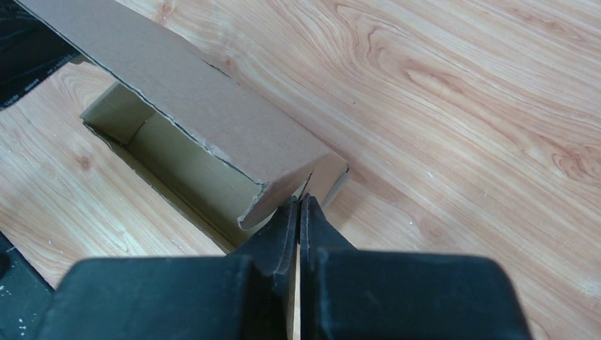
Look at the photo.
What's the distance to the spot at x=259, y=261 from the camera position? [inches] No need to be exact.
roughly 3 in
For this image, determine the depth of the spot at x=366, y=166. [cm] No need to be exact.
roughly 25 cm
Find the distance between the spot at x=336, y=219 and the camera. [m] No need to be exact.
roughly 0.25 m
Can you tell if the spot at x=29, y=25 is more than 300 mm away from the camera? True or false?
false
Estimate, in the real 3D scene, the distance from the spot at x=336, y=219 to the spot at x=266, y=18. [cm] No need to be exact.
roughly 19 cm
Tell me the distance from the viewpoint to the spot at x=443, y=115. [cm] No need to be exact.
roughly 24 cm
